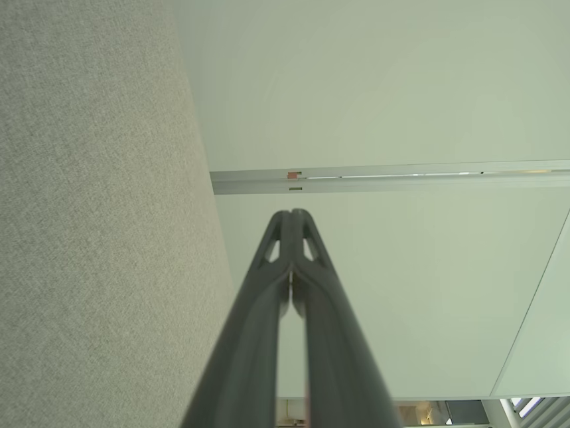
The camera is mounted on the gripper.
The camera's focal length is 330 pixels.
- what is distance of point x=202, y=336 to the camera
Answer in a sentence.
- It's 0.433 m away.
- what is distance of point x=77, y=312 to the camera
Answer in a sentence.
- It's 0.208 m away.
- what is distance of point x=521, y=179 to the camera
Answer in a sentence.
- It's 0.755 m away.
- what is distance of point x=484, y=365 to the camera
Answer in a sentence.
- It's 1.095 m away.
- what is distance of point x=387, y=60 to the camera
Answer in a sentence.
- It's 0.644 m away.
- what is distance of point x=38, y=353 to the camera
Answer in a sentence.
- It's 0.180 m away.
